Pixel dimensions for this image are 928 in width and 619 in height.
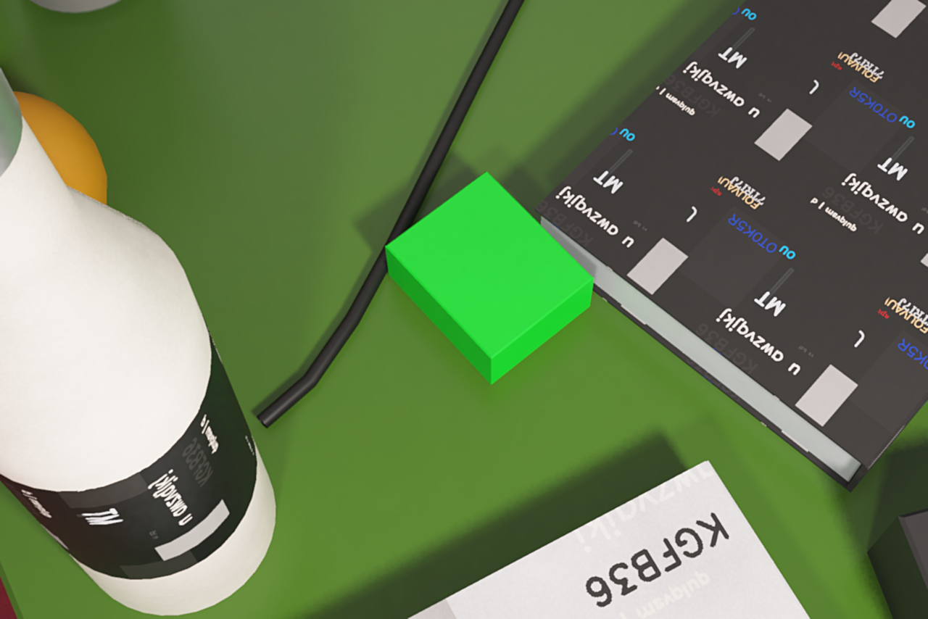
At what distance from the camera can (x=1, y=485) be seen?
0.44m

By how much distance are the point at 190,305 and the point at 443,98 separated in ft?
0.68

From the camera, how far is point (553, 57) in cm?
50.8

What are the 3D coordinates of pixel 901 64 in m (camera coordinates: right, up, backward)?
(0.145, 0.081, -0.477)

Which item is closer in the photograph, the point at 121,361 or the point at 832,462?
the point at 121,361

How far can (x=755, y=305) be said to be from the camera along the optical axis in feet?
1.44

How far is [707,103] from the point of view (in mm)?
472

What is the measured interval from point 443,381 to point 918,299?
0.485 feet

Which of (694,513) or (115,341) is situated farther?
(694,513)

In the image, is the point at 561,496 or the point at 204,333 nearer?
the point at 204,333

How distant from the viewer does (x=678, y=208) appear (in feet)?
1.49

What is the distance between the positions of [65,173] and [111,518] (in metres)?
0.14

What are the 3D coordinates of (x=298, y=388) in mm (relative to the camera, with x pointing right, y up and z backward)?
(-52, -25, -450)

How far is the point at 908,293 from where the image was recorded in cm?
44.1

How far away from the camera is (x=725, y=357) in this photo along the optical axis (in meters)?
0.43

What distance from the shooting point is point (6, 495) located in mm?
441
